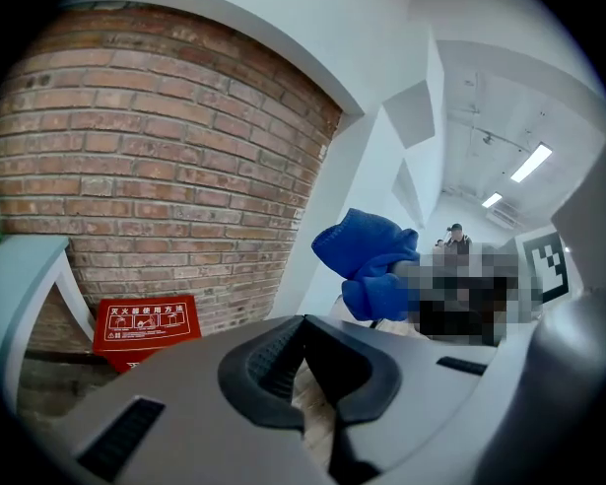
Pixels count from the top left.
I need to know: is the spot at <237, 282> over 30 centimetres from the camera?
yes
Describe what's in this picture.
A fisheye wrist-camera view of a bright room with a brick wall, a red box with white Chinese text, a blue object next to a pixelated patch, and people in the background.
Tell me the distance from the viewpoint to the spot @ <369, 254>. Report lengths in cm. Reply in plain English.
From where the picture was taken, the spot @ <369, 254> is about 14.1 centimetres away.
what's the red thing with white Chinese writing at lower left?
A fire extinguisher box
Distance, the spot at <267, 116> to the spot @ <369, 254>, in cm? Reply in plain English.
The distance of the spot at <267, 116> from the spot @ <369, 254> is about 55.3 centimetres.
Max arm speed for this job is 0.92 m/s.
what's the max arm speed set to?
The max arm speed is 0.92 m/s.
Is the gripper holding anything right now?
No, nothing is visible between the black jaws.
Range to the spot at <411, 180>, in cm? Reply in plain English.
The camera sees the spot at <411, 180> at a depth of 114.7 centimetres.
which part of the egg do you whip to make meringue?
The whites
